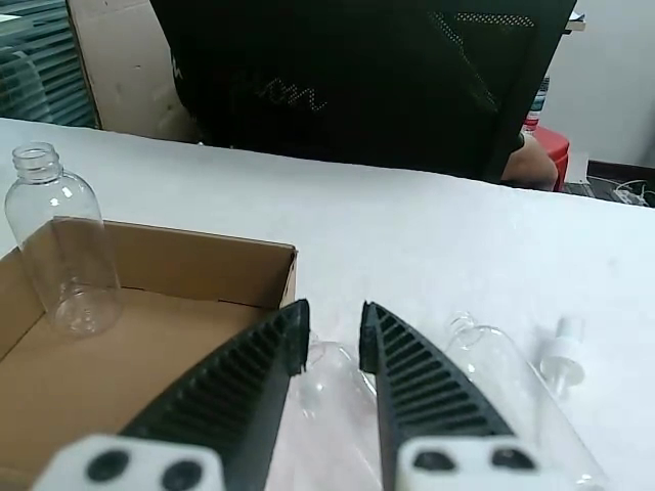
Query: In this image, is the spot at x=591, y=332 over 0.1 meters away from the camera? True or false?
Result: True
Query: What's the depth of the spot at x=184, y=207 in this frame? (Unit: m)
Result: About 0.387 meters
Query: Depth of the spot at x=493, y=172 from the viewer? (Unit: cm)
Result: About 64.9 centimeters
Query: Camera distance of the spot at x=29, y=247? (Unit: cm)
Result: About 23.1 centimeters
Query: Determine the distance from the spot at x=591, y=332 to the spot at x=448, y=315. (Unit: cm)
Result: About 9.5 centimeters
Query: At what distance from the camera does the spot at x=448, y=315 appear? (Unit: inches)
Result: About 12.3 inches
